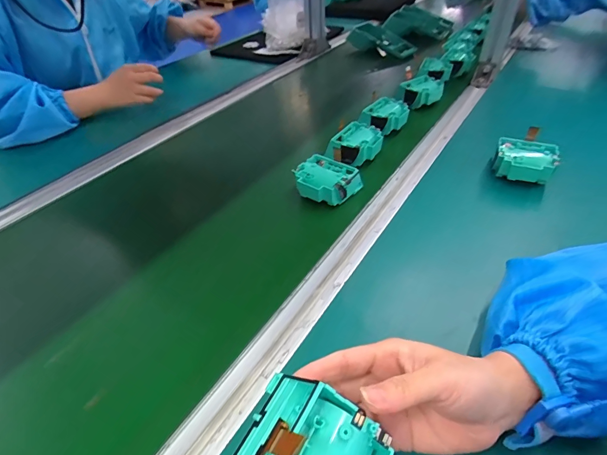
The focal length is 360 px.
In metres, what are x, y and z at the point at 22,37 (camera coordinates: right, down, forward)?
(-0.528, -0.356, 0.680)

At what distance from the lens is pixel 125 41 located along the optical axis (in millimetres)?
896

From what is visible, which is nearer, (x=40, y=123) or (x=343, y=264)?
(x=343, y=264)

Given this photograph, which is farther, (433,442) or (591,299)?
(591,299)

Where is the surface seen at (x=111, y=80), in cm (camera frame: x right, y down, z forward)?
(-37.7, -28.8, 71.1)

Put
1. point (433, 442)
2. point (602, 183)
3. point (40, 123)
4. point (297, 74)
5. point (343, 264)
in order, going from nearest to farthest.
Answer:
point (433, 442) → point (343, 264) → point (40, 123) → point (602, 183) → point (297, 74)

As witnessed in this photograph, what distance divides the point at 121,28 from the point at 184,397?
919mm

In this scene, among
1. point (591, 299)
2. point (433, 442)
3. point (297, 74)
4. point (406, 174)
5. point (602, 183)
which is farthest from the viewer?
point (297, 74)

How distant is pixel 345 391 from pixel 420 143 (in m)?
0.477

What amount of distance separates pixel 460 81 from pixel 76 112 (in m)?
0.818

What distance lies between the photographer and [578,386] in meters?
0.245

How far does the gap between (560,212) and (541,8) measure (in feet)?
1.679

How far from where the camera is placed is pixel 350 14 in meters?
1.355

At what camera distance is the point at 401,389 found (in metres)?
0.204

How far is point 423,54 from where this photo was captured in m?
0.991

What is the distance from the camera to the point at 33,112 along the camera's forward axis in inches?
24.98

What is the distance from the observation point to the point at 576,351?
247mm

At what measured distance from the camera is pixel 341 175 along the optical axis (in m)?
0.484

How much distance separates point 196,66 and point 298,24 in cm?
30.8

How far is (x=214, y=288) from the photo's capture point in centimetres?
88.2

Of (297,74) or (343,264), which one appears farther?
(297,74)

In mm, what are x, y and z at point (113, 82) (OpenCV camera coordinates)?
(-373, -285, 712)

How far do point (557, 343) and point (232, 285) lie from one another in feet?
2.330
